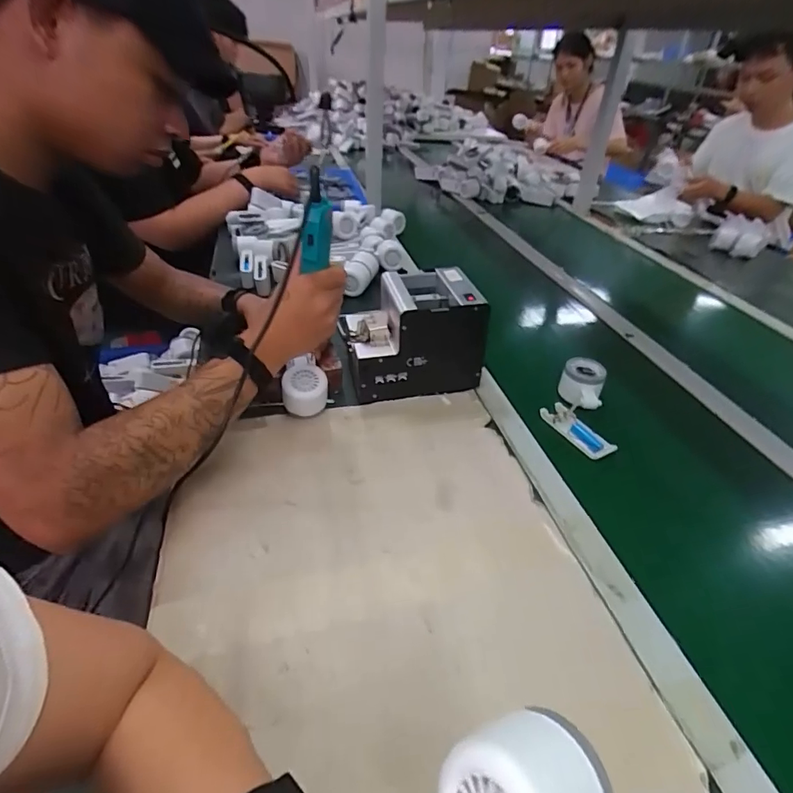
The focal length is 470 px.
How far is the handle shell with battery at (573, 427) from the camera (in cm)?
64.3
